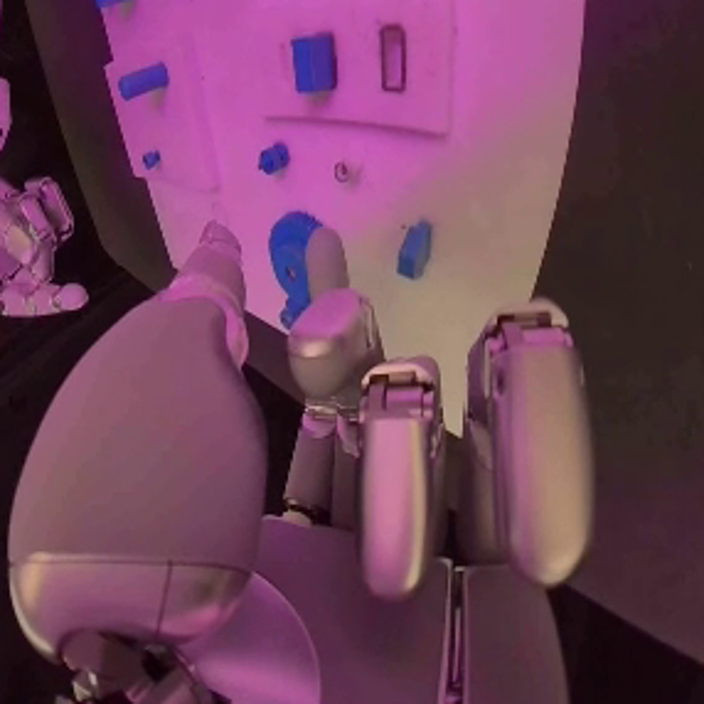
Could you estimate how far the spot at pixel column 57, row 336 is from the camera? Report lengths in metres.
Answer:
0.838
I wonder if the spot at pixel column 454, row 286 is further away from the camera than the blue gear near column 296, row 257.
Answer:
No.
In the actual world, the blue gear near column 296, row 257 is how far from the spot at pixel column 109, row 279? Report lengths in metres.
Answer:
1.167
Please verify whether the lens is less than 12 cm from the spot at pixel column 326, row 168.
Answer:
No.
